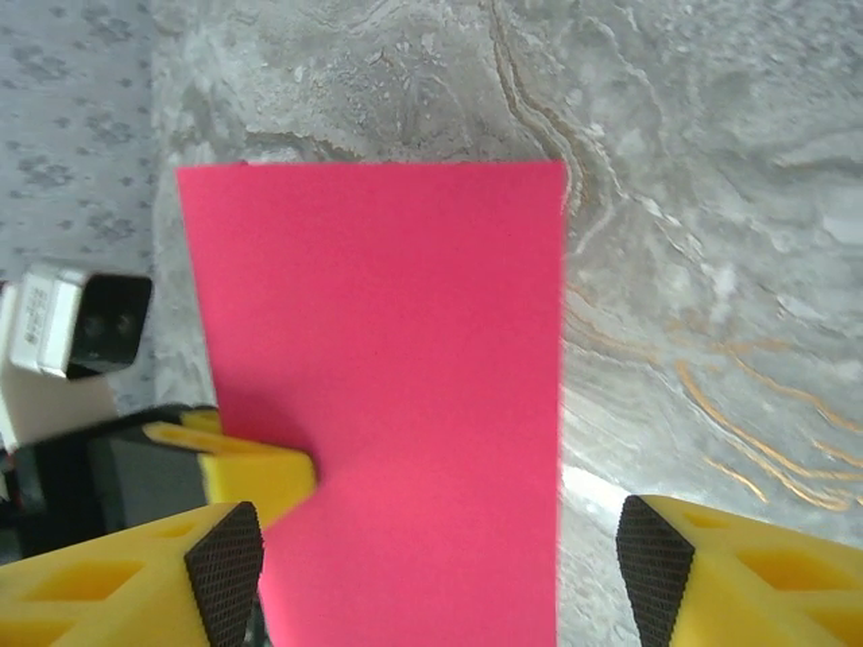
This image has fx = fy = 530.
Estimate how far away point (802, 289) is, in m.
0.133
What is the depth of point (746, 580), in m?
0.063
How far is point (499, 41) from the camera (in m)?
0.204
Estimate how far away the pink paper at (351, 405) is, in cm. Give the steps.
Real span: about 12.7 cm
Edges: (220, 405), (557, 405)
Span in pixels = 557 - 220 = 337 px
Depth = focal length * real span / span in pixels = 530 * 12.7 / 337 = 20.0 cm
